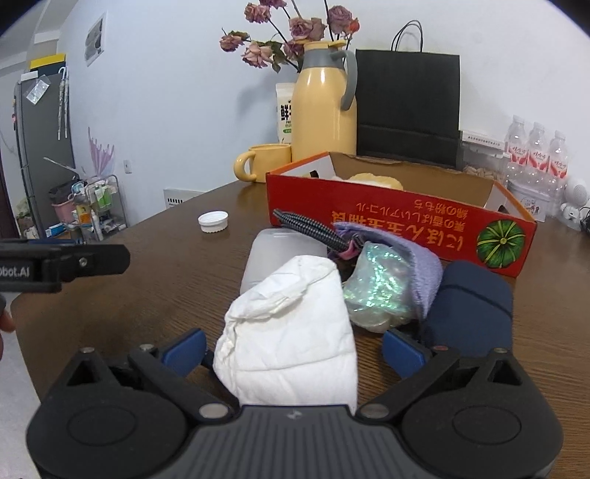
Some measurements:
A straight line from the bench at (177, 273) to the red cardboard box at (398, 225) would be 9.5 inches long.
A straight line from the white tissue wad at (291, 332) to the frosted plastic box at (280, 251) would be 3.7 inches long.
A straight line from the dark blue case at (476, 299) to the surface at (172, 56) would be 51.8 inches long.
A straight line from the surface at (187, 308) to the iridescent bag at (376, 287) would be 6.1 inches long.
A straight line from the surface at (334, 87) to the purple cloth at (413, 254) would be 17.4 inches long.
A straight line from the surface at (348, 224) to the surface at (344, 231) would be 0.3 inches long.
